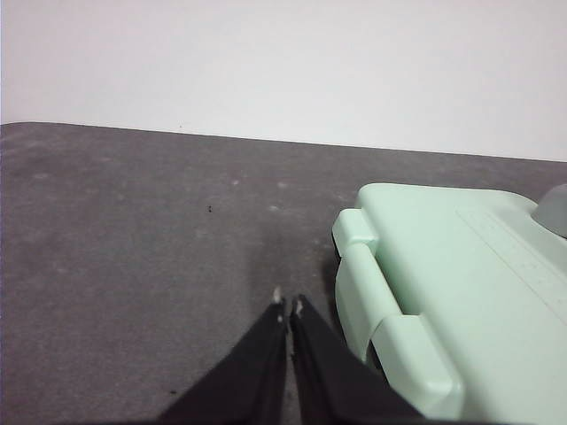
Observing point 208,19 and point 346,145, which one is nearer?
point 208,19

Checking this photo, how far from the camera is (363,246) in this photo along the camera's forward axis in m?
0.28

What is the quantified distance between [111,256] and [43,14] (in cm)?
43.6

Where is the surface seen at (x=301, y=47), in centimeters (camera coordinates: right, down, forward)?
(1.8, -26.5, 64.4)

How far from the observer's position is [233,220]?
0.44m

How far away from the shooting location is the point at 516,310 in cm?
21.5

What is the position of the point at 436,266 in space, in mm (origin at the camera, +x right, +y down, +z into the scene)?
(89, 33, 245)

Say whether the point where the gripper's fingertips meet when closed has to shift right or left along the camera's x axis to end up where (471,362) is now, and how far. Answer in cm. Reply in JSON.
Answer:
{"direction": "right", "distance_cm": 8.0}

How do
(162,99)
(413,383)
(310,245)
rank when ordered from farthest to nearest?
1. (162,99)
2. (310,245)
3. (413,383)

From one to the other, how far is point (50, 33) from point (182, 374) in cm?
56.8

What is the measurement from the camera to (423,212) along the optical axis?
12.17 inches

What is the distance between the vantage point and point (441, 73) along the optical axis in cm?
69.2

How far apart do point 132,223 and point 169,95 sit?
0.32m

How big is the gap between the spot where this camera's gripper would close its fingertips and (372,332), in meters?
0.12

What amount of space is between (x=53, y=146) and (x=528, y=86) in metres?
0.78

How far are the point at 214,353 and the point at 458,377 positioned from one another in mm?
163

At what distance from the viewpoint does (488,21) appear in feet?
2.16

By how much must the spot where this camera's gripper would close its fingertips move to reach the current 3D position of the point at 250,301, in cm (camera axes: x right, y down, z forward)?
(-3.4, 4.3, 20.5)

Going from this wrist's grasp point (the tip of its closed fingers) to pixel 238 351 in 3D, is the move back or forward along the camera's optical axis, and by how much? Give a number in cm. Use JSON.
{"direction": "back", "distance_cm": 3.6}

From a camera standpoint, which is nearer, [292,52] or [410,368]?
[410,368]

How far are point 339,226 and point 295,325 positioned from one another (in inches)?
8.53

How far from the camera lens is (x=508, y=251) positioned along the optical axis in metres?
0.27

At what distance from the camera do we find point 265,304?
328 millimetres

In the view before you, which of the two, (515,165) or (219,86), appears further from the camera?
(515,165)

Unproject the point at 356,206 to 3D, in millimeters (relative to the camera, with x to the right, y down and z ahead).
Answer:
(56, -5, 341)

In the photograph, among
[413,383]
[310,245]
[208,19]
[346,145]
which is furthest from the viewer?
[346,145]

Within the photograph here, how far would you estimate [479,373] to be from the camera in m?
0.18
